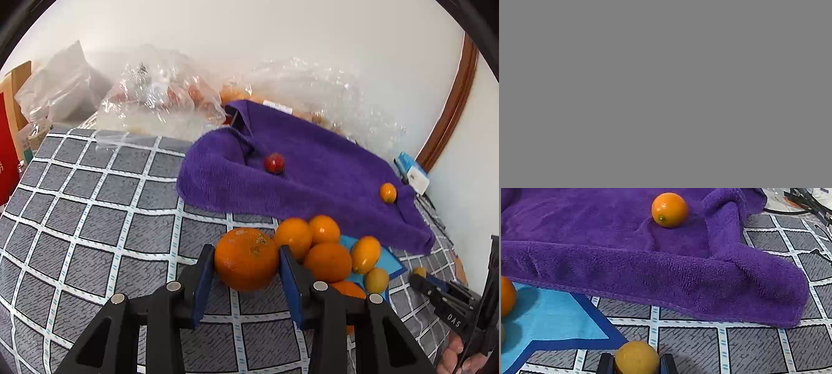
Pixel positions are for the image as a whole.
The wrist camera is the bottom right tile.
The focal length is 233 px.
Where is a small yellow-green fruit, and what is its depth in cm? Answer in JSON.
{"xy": [636, 364], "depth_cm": 10.7}
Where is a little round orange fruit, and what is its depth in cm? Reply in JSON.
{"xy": [669, 209], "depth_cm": 19.1}
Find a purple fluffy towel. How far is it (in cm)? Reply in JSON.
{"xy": [594, 234], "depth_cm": 21.0}
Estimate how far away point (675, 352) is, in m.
0.13
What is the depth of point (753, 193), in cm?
23.7
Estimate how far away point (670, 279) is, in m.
0.14
